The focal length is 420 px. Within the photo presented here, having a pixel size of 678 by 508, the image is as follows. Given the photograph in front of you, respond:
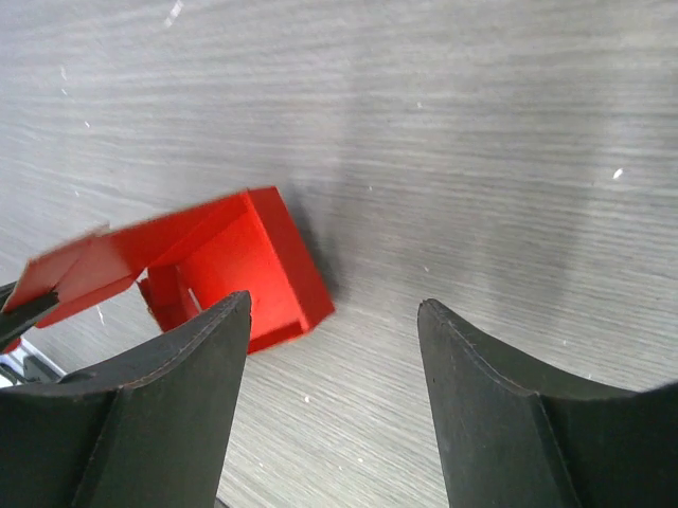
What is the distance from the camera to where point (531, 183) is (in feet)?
0.589

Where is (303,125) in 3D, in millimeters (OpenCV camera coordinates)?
(-22, -76, 247)

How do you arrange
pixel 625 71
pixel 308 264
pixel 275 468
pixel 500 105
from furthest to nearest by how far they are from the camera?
1. pixel 275 468
2. pixel 308 264
3. pixel 500 105
4. pixel 625 71

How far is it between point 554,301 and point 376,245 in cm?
9.1

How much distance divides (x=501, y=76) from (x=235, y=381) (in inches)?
6.53

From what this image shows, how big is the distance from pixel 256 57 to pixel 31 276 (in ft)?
0.597

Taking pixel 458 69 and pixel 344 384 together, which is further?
pixel 344 384

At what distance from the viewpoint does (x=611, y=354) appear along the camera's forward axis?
0.169 m

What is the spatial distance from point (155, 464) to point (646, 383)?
17.9cm

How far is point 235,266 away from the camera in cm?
28.0

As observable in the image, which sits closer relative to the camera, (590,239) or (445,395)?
(445,395)

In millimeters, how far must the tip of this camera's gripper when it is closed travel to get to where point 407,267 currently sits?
79

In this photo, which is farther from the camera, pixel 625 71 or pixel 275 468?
pixel 275 468

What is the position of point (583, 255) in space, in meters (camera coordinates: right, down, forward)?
(0.101, 0.001, 0.171)

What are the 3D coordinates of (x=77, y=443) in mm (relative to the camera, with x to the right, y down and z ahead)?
(-36, 26, 55)

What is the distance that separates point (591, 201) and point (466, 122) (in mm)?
64

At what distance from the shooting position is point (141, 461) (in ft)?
0.229

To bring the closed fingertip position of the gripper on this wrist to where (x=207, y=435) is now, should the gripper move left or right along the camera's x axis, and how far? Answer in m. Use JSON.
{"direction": "left", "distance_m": 0.031}

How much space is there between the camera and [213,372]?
4.24 inches

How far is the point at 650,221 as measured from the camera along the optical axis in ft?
0.516

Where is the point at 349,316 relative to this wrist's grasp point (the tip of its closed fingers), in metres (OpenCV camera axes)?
(0.008, 0.019, 0.093)

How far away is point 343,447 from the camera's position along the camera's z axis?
255 millimetres

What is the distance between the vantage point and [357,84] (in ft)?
0.733

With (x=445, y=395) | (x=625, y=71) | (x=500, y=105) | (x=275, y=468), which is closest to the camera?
(x=445, y=395)

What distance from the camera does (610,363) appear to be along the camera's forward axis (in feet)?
0.556

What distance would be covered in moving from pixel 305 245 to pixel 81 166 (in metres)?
0.294

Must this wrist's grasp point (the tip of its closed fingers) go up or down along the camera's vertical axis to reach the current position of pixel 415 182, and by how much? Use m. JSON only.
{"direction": "up", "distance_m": 0.054}
